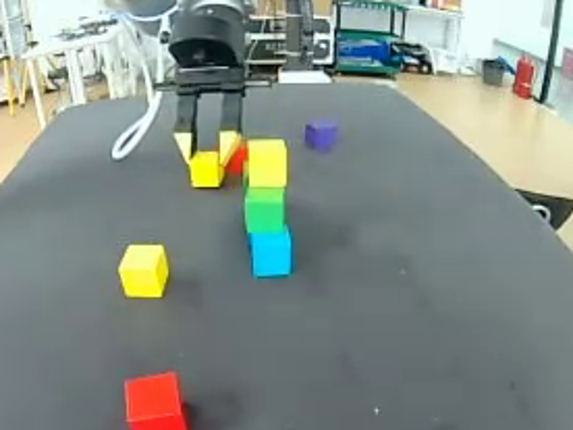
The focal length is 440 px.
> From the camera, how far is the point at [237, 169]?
That's 51.5 cm.
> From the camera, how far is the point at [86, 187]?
That's 49.9 cm.
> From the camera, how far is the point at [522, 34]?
That's 424.7 cm.
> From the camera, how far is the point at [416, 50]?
That's 445.9 cm.
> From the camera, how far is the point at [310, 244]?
That's 40.0 cm.
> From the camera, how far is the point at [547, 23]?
That's 381.6 cm.
